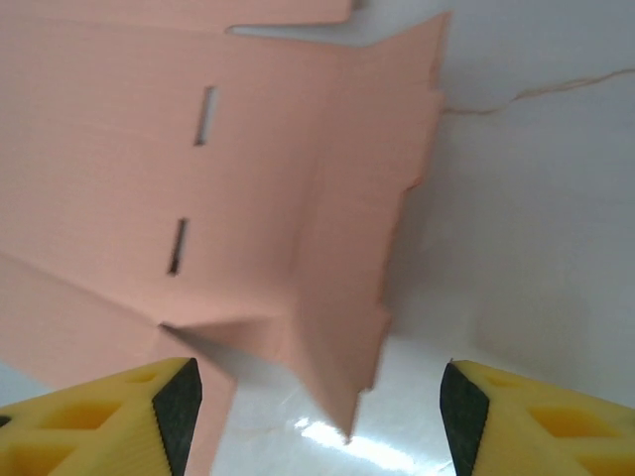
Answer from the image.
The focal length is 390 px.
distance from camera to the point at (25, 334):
16 cm
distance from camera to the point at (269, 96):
12 cm
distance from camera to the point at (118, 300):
15 cm
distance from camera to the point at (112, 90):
15 cm
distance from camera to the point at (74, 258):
16 cm
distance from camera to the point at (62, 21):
15 cm
